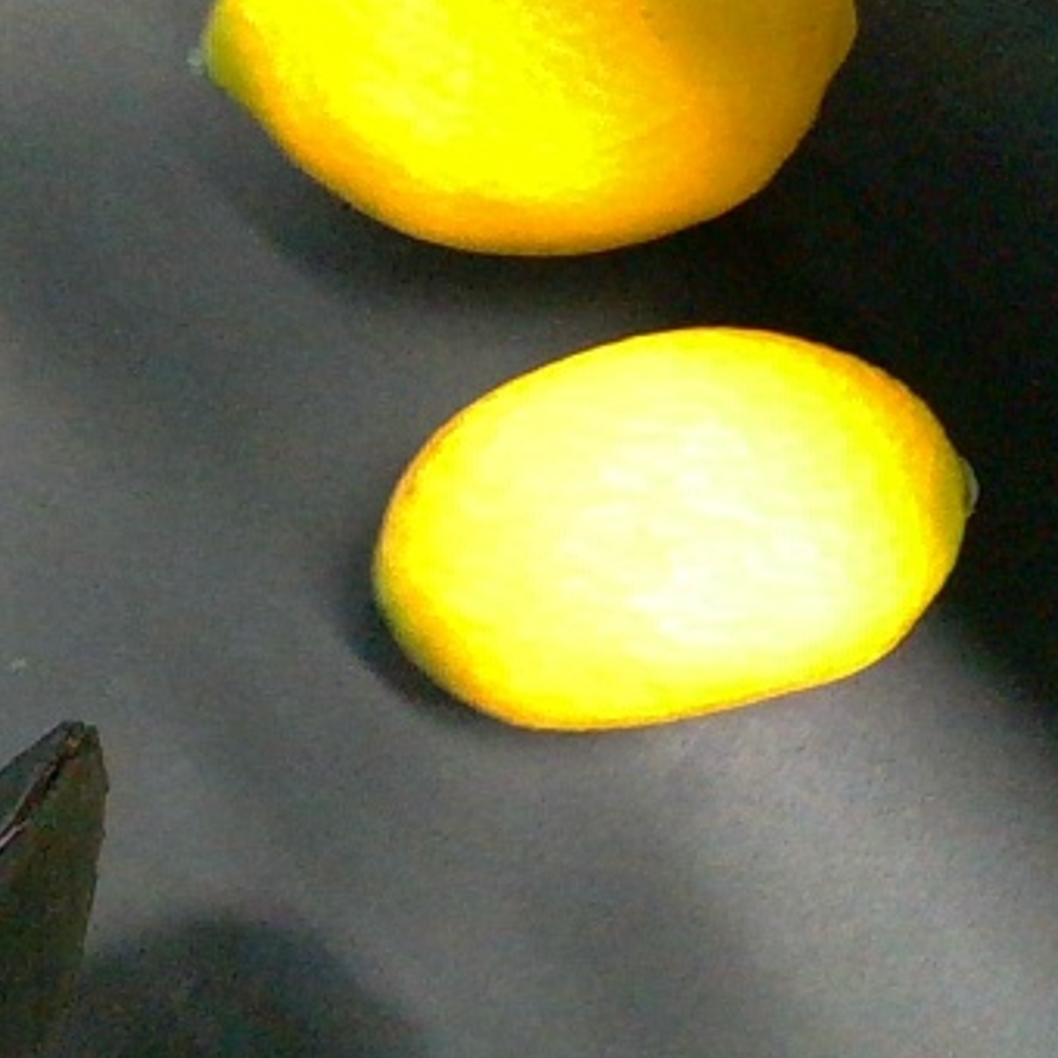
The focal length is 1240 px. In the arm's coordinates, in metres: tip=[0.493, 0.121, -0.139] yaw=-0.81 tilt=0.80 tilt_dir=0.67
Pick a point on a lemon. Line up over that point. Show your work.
Lemon: pixel (549, 20)
Spot straight below the gripper: (487, 801)
Error right in the image ≈ 0.000 m
Error up in the image ≈ 0.091 m
Image right, in the arm's axes = (cos(yaw), sin(yaw)) = (cos(-0.81), sin(-0.81)) = (0.689, -0.724)
Image up, in the arm's axes = (-sin(yaw), cos(yaw)) = (0.724, 0.689)
Move = error right × image right + error up × image up = 0.000 × (0.689, -0.724) + 0.091 × (0.724, 0.689) = (0.066, 0.063) m
Target = tip + move = (0.493, 0.121) + (0.066, 0.063) = (0.559, 0.184) m
Distance to move = √(0.066² + 0.063²) = 0.091 m
Lined up before moving (within 0.02 m)? 0.091 ≥ 0.02, so no
